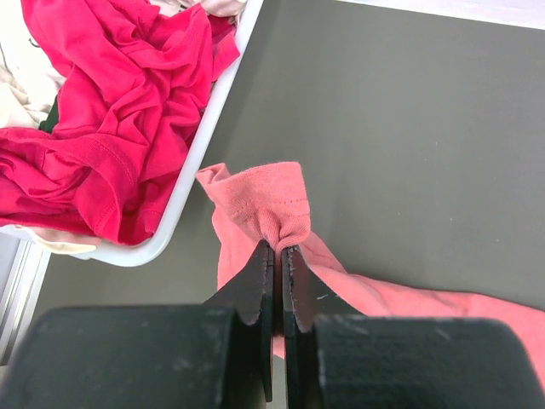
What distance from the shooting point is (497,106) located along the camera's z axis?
1.275 feet

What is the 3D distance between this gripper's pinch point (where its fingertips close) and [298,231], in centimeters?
2.1

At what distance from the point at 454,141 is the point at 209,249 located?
1.014 ft

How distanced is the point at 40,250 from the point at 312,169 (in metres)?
0.34

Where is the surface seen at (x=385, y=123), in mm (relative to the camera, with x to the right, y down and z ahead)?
(128, -97, 392)

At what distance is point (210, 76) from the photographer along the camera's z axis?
286 mm

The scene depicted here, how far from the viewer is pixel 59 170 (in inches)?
9.79

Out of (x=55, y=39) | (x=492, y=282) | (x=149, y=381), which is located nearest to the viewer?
(x=149, y=381)

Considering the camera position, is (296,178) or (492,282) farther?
(492,282)

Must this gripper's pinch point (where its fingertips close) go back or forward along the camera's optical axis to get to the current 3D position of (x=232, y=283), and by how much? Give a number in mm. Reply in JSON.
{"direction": "back", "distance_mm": 55}

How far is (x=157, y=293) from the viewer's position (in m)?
0.37

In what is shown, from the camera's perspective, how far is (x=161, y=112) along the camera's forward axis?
0.27 meters

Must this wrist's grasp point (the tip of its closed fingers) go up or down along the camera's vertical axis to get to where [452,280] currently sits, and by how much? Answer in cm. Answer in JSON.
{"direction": "down", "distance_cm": 6.3}

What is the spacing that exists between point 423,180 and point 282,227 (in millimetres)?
299

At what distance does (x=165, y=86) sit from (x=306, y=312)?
9.94 inches

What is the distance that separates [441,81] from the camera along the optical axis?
397 mm

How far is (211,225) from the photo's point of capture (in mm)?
381

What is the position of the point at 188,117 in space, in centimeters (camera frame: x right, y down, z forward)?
(-7.7, -7.6, 28.9)

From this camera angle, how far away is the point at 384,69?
404 mm

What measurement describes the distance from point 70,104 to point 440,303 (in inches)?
15.34

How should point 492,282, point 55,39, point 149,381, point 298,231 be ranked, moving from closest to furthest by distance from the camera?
point 149,381 < point 298,231 < point 55,39 < point 492,282

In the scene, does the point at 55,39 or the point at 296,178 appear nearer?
the point at 296,178

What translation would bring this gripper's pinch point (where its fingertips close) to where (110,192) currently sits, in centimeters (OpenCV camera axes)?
(-13.5, -2.9, 11.7)

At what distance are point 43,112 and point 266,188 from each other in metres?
0.26

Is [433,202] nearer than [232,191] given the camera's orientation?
No

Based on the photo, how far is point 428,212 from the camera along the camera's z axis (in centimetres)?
37.2

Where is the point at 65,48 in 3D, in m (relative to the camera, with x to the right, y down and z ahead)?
(-0.162, -0.120, 0.252)
